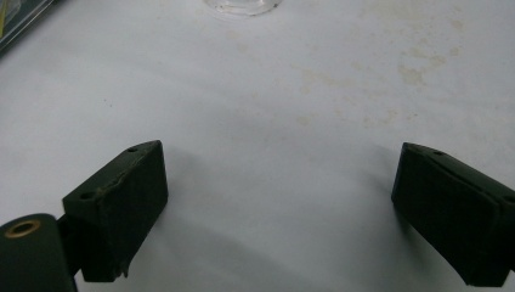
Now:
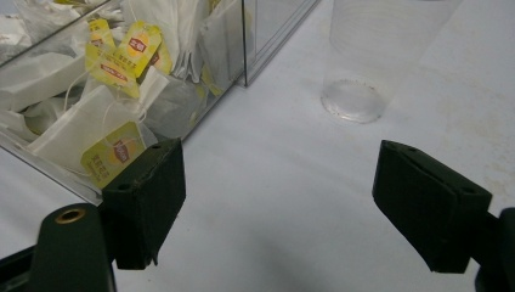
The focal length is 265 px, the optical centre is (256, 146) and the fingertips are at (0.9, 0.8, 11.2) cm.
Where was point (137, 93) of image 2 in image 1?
out of view
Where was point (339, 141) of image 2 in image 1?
[219, 40]
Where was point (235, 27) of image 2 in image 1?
out of view
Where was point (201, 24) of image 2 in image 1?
out of view
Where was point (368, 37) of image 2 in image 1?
out of view
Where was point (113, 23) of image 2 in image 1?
out of view
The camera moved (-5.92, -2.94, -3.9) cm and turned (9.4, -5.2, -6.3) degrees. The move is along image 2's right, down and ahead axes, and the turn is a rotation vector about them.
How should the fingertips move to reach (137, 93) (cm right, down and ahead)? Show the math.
Match in image 1: out of view, so can't triangulate
Estimated depth ≈ 14.1 cm
Right of the camera = (x - centre x) · depth / focal length = (137 - 256) · 14.1 / 265 = -6.3 cm
Down from the camera = (y - centre y) · depth / focal length = (93 - 146) · 14.1 / 265 = -2.8 cm
Offset = (right, down, depth) - fingertips = (-6.3, -2.8, 14.1) - (0.9, 0.8, 11.2) = (-7.2, -3.6, 2.9) cm
Between the fingers? no
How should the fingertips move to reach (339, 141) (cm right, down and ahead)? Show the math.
Match in image 1: (219, 40)
Lens distortion: small
With the camera's turn undone = (219, 40) rotated by (-9.4, 5.2, 6.3) degrees = (253, 86)
Shift in x = 253 - 339 = -86 px
Pixels from centre = 253 - 256 = -3 px
Depth = (focal length · move right - pixels from centre · move ahead) / shift = (265 · (-5.92) - (-3) · (-3.9)) / (-86) = (-1568.8 - 11.7) / (-86) = -1580.5 / (-86) = 18.4 cm
Right of the camera = (x - centre x) · depth / focal length = (339 - 256) · 18.4 / 265 = 5.8 cm
Down from the camera = (y - centre y) · depth / focal length = (141 - 146) · 18.4 / 265 = -0.3 cm
Offset = (right, down, depth) - fingertips = (5.8, -0.3, 18.4) - (0.9, 0.8, 11.2) = (4.9, -1.1, 7.2) cm
Between the fingers? no
